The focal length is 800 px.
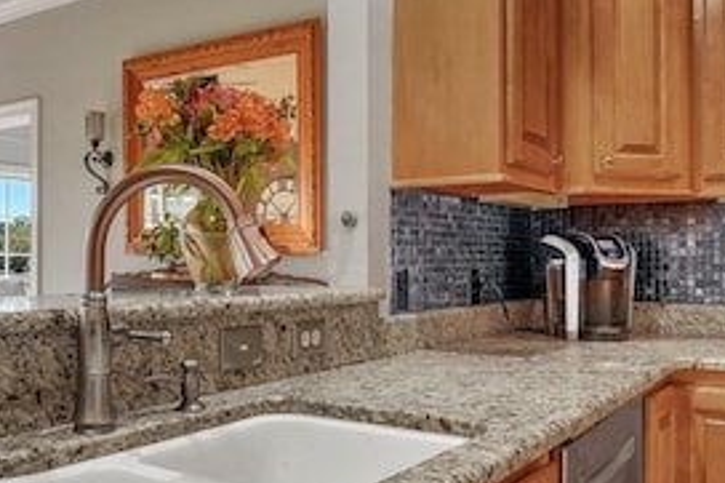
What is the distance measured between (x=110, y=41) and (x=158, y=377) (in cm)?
329

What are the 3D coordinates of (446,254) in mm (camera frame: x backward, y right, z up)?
(-2324, 239, -40)

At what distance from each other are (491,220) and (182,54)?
6.38ft

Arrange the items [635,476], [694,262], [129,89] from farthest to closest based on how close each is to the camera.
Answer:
[129,89], [694,262], [635,476]

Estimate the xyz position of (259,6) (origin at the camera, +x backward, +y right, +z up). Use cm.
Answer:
(-367, -47, 107)

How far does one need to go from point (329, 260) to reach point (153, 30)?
2.47 m

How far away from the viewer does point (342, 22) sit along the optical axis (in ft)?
6.70

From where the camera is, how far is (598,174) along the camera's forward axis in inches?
89.5

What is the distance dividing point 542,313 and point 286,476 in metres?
1.61

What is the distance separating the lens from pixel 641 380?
1.68 metres

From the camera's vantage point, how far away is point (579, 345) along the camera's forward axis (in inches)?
88.6

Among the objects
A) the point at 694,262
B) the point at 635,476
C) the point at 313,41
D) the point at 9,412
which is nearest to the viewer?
the point at 9,412

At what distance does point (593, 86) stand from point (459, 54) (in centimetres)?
51

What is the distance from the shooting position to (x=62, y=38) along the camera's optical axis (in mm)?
4403

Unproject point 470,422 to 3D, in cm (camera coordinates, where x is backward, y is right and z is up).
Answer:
(-124, 17, -28)

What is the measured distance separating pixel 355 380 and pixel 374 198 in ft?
1.79

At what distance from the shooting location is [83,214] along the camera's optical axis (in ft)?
13.9

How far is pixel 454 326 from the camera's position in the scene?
2.28 meters

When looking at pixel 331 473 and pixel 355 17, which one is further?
pixel 355 17

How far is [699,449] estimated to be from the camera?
197 centimetres

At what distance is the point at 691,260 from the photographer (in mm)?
2590

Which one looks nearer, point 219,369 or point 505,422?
point 505,422

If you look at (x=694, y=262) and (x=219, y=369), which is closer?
(x=219, y=369)
